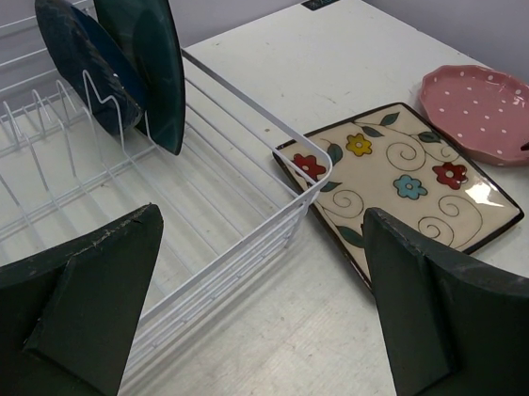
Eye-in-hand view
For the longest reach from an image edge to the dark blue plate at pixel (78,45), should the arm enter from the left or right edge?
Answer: Right
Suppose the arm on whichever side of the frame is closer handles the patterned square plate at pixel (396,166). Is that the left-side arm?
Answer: No
